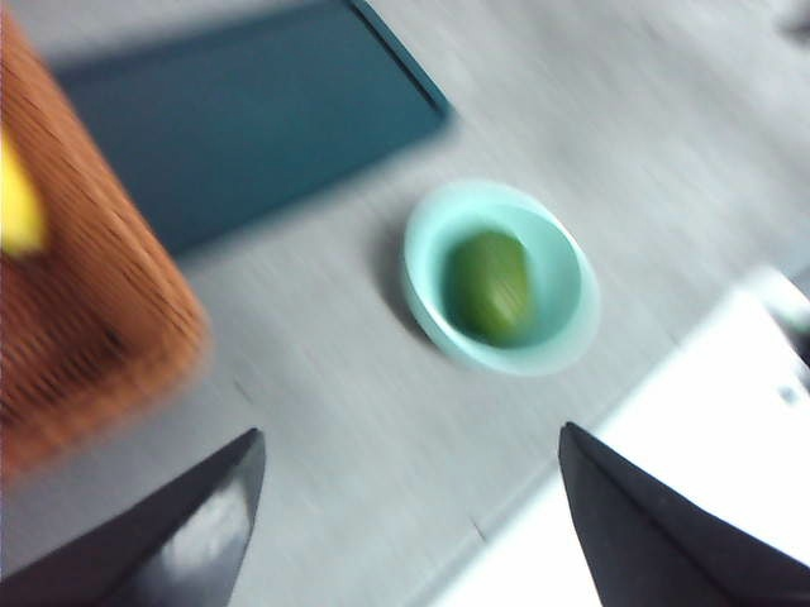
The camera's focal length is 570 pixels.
the bowl @ (565, 263) L-R distance from jaws: right: 3.9 inches
approach-axis distance from the jaw tips to the avocado @ (492, 286): 9.2 inches
forward distance from the fingertips along the approach axis to the bowl @ (565, 263): 10.3 inches
gripper lateral delta to the avocado @ (492, 286): right: 1.9 inches
